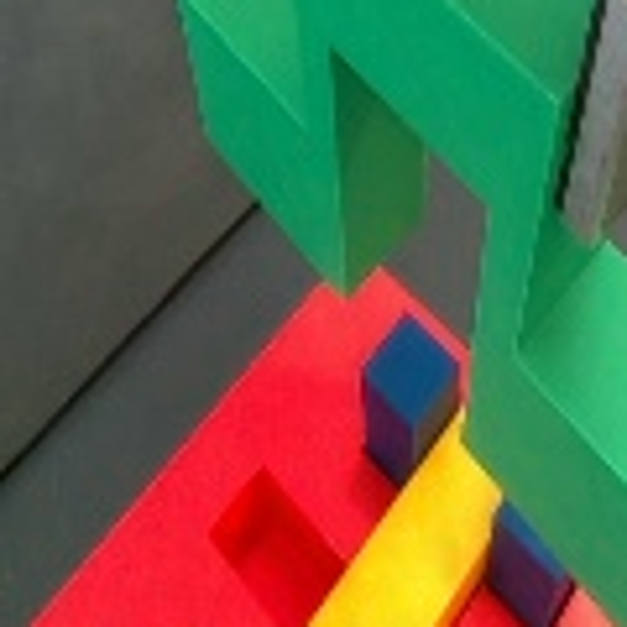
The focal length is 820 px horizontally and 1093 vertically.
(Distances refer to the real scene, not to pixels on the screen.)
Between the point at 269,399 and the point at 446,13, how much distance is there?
10.96 inches

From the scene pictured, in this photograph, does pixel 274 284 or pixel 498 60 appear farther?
pixel 274 284

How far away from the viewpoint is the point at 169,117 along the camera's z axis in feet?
1.59

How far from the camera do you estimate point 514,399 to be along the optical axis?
180 mm

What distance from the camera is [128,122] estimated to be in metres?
0.47

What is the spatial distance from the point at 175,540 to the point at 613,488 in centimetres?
24.8

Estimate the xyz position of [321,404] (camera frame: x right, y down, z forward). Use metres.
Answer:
(0.005, 0.032, 0.395)

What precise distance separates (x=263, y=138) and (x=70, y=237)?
10.38 inches

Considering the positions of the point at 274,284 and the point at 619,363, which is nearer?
the point at 619,363

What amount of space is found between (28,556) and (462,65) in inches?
14.49

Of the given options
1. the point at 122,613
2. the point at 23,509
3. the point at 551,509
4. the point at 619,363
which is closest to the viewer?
the point at 619,363

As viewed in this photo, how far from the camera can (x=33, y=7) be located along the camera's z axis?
1.459 ft

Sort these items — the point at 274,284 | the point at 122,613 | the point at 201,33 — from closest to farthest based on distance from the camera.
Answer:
1. the point at 201,33
2. the point at 122,613
3. the point at 274,284

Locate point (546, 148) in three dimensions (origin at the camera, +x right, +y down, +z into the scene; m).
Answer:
(0.037, -0.020, 0.126)

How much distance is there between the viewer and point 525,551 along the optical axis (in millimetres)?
304

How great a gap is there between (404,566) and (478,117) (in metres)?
0.22

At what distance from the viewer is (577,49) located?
0.404 feet

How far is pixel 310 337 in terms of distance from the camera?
0.41 meters

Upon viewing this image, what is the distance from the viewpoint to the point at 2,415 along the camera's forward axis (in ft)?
1.48

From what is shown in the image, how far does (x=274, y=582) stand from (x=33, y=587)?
0.12m

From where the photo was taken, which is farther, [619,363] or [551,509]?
[551,509]

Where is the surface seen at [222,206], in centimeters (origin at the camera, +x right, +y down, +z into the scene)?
(-5.4, -4.9, 50.1)

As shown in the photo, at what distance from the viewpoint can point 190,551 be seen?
37.2 cm
